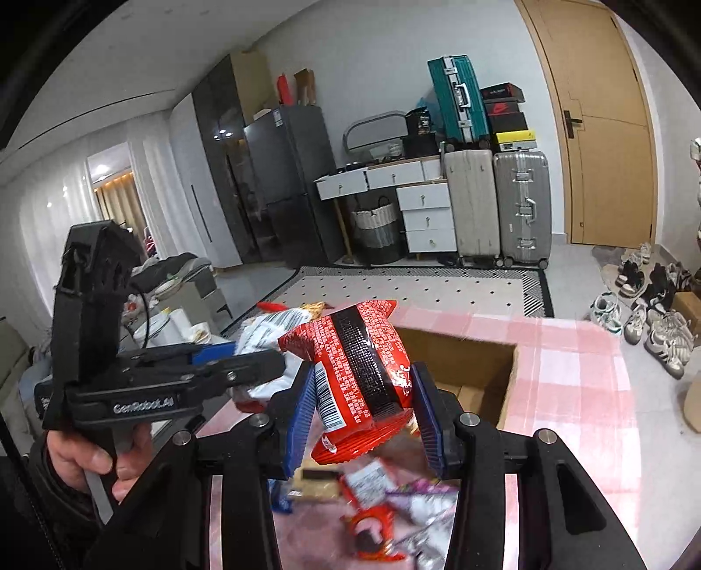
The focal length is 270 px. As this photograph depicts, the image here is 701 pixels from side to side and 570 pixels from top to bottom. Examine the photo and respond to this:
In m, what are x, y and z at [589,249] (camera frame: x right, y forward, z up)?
(2.088, 1.773, 0.496)

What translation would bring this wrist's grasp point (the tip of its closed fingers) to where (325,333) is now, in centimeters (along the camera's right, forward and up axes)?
(-2.0, 1.0, 2.1)

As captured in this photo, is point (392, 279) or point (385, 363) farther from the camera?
point (392, 279)

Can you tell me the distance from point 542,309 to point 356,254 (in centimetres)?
186.8

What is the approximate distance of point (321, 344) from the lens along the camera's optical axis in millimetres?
135

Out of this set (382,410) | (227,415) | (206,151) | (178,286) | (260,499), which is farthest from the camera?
(206,151)

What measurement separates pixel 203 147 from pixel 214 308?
223.2 centimetres

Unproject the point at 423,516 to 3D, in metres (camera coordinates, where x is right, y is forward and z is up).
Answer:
(0.069, 0.226, -0.239)

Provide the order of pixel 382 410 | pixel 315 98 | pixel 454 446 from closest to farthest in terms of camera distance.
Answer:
1. pixel 454 446
2. pixel 382 410
3. pixel 315 98

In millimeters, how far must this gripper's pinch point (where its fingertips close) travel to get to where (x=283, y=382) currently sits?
62

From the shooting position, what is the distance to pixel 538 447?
0.195 feet

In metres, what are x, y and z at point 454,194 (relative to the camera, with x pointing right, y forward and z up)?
(0.712, 1.861, 0.839)

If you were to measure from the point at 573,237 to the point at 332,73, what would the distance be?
2.890 meters

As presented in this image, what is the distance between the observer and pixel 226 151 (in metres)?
2.498

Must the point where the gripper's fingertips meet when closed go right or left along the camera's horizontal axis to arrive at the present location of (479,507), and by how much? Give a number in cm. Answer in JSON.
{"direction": "right", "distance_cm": 2.6}

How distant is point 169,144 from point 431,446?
4350 mm

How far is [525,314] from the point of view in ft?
4.630

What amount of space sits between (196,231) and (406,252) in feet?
9.604

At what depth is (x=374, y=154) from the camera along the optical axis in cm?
226.5

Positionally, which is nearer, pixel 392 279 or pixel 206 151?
pixel 392 279

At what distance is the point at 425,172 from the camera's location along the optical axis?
1898mm

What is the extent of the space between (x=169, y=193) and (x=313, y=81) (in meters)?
2.392

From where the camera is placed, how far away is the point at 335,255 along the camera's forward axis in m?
2.760

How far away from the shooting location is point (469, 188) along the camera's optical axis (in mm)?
1775

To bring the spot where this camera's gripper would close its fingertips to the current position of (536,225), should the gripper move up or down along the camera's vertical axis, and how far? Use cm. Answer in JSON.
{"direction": "up", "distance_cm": 61.3}

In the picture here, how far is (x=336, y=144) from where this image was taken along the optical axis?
2475 mm

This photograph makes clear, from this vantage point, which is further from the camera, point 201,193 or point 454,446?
point 201,193
